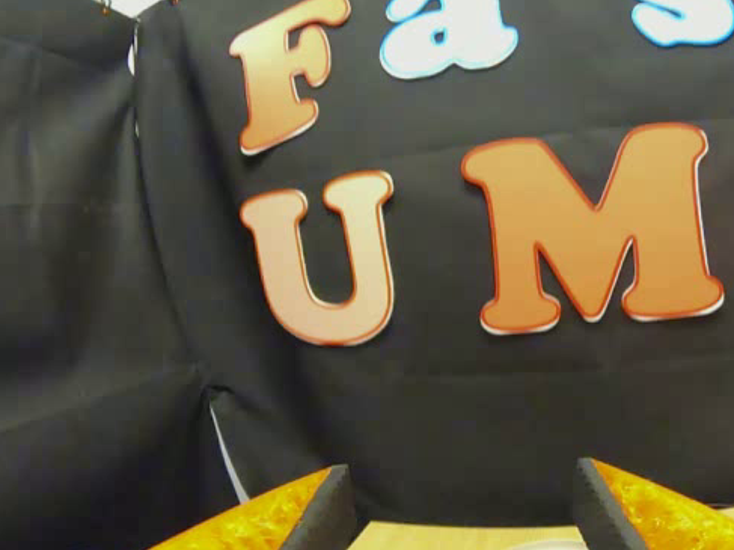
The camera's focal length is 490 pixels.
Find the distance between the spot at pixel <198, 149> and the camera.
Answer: 99.4 centimetres.
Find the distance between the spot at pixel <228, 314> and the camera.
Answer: 100.7 centimetres.
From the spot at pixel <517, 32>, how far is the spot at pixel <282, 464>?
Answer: 110.6 centimetres.
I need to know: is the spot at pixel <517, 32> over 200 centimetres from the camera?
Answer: Nope.
